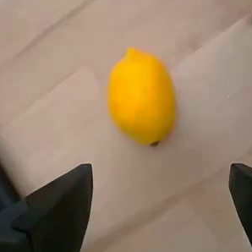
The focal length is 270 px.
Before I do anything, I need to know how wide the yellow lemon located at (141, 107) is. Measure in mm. About 47 mm.
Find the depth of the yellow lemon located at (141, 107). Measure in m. About 0.184 m.
